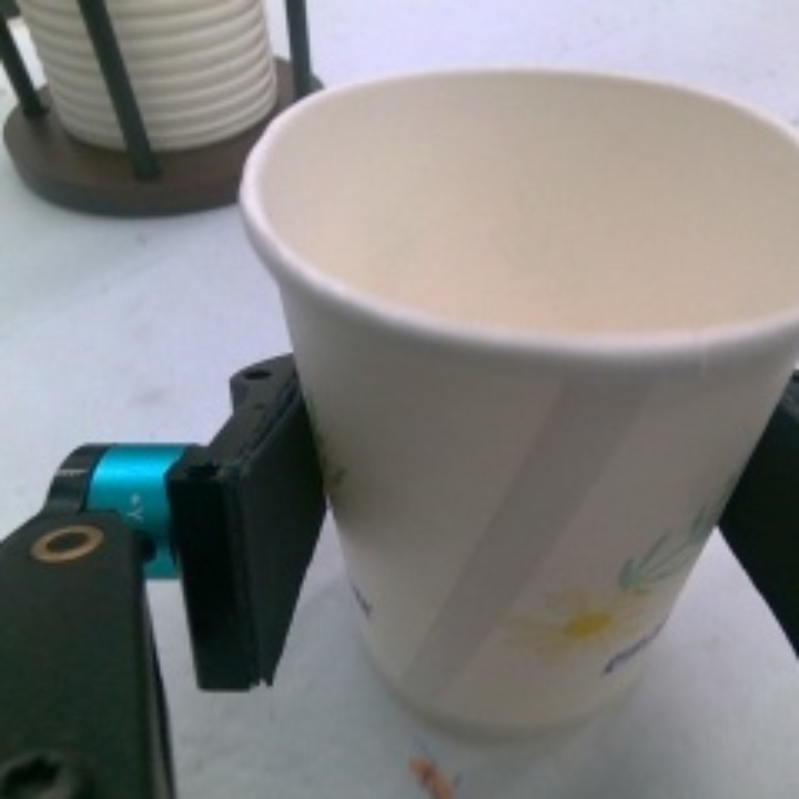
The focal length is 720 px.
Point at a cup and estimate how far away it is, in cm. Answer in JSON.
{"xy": [557, 241], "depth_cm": 10.5}
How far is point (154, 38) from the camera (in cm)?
20.2
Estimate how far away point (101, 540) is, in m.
0.07
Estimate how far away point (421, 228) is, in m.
0.10
